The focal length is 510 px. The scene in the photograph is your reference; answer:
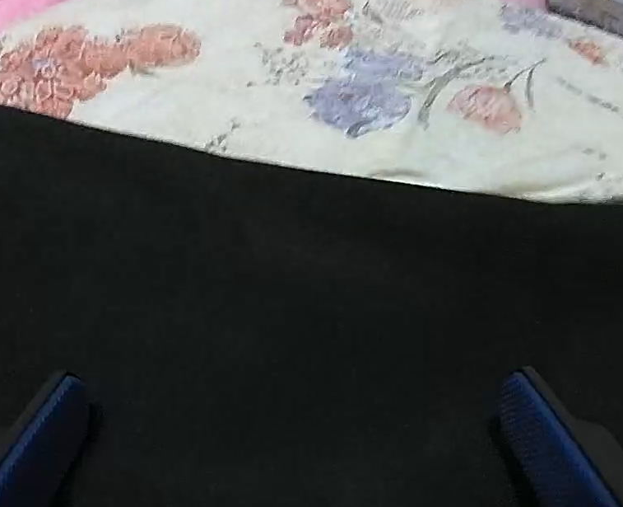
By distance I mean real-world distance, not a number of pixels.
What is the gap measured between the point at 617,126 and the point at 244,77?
23.7 centimetres

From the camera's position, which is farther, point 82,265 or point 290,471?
point 82,265

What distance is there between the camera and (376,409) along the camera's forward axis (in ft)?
0.416

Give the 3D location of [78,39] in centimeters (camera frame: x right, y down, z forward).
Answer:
(-15.2, -14.0, 28.8)

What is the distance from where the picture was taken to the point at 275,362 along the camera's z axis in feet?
0.439

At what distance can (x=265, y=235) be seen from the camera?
16.4cm

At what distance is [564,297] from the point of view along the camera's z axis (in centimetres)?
15.7

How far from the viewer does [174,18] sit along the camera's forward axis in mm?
332

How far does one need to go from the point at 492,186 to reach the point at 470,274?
79 millimetres

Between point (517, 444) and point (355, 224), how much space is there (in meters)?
0.090

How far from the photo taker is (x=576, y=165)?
0.237m

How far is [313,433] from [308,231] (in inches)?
2.74

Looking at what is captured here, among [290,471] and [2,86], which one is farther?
[2,86]

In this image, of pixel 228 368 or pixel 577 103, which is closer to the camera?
pixel 228 368

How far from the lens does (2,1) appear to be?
1.555ft

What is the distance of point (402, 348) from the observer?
140mm

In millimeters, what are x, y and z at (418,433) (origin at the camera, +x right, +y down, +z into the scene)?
(28, 46, 123)

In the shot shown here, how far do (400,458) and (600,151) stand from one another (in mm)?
221

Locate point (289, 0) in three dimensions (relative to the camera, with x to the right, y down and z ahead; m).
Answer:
(-0.017, -0.209, 0.386)

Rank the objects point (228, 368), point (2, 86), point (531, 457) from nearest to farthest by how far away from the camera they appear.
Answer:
point (531, 457) → point (228, 368) → point (2, 86)

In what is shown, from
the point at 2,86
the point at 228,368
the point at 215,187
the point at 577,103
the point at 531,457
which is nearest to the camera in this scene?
the point at 531,457

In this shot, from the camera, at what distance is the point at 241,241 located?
16.1cm

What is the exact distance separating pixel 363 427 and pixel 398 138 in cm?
16.4
